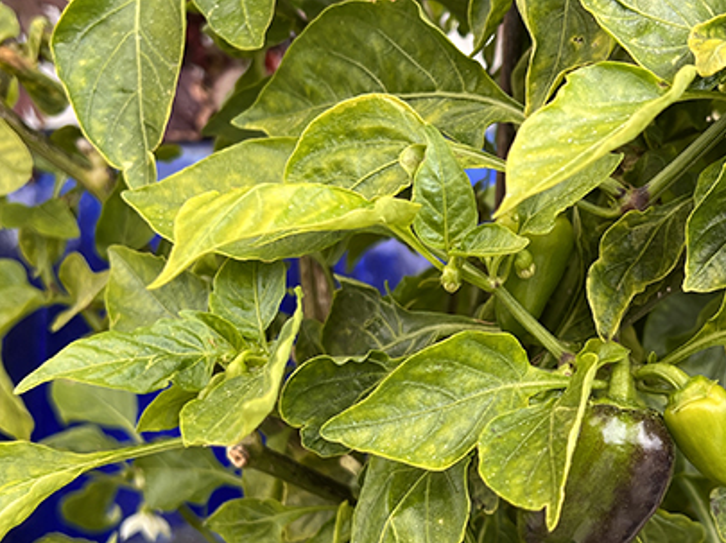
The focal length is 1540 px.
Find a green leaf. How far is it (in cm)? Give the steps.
Location: (380, 68)
Endpoints: (280, 65), (517, 108)
Size in the image = √((517 - 280)² + (108 - 65)²) = 241 px
Actual size ≈ 7.7 cm
Distance from the camera = focal length · actual size / size in the image = 1540 · 7.7 / 241 = 49.2 cm
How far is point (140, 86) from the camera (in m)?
0.475
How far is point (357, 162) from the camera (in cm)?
43.3
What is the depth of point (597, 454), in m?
0.397
